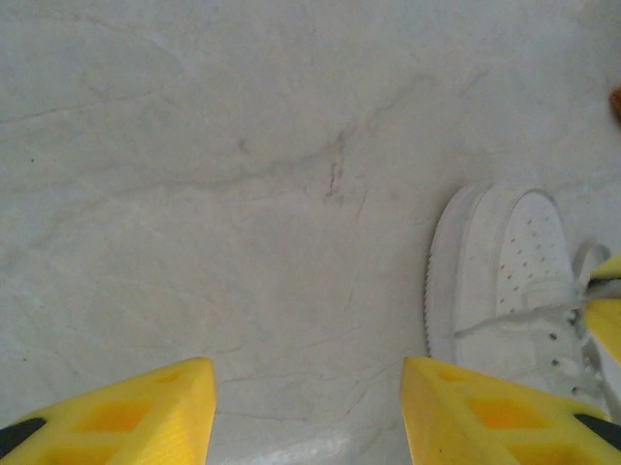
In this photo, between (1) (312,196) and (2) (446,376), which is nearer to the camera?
(2) (446,376)

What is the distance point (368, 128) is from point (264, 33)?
84mm

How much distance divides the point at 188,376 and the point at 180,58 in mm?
176

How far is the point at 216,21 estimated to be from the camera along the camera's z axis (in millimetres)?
208

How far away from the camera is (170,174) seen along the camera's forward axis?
19.5 cm

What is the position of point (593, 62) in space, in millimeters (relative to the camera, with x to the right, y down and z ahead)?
(264, -157, 346)

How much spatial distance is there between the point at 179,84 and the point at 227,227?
7.9 cm

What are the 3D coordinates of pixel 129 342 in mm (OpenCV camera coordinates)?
(-85, 53, 184)

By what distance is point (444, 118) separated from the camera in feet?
0.889

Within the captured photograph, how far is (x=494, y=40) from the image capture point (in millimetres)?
295

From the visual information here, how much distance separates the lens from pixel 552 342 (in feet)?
0.639

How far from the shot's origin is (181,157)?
7.77 inches

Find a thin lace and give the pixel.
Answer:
(579,263)

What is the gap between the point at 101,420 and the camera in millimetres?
70

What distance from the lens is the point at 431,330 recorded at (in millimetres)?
237

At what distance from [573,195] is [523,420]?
330mm

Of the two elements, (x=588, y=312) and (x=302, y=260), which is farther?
(x=302, y=260)
